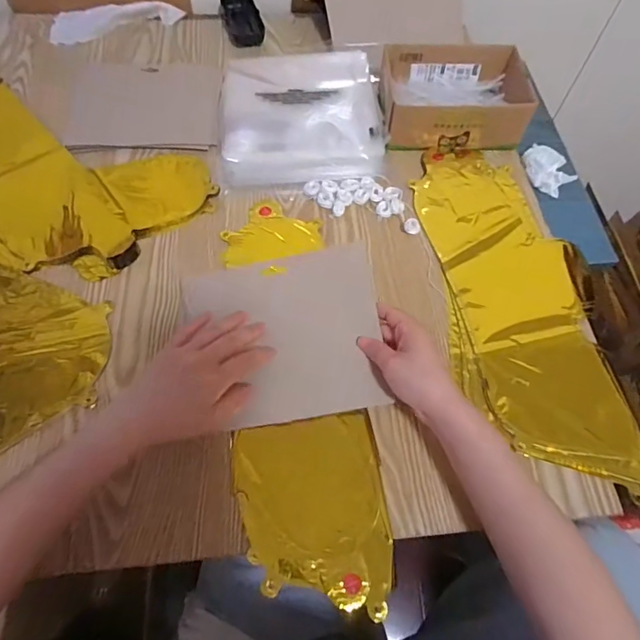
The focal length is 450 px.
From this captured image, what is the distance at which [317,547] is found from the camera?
39.1 cm

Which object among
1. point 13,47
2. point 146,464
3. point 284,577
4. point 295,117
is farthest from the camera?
point 13,47

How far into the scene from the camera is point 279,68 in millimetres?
666

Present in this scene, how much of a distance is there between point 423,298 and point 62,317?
0.399 metres

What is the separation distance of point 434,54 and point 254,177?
314mm

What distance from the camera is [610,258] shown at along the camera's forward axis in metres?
0.576

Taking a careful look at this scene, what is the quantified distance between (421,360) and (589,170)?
1.370 meters

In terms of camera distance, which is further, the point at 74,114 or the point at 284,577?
the point at 74,114

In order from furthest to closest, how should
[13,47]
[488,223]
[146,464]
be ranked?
[13,47] → [488,223] → [146,464]

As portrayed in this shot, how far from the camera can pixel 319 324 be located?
466 mm

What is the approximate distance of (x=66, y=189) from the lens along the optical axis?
557 millimetres

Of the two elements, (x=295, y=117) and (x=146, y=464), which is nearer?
(x=146, y=464)

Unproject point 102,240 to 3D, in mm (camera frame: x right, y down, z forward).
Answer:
(-255, -93, 530)

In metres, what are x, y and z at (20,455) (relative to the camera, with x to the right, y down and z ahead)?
(-0.280, 0.127, 0.424)

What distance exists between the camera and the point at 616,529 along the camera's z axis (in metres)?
0.415

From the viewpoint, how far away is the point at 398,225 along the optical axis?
0.557 m

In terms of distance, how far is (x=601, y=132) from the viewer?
1.355m

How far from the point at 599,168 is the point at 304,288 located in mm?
1357

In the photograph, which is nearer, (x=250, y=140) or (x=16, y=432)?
(x=16, y=432)

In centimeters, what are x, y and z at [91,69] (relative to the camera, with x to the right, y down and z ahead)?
(-34.1, -37.5, 67.6)

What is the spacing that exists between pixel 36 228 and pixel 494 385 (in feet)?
1.796

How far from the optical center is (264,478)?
0.418 meters

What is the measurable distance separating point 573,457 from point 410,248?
0.278 meters
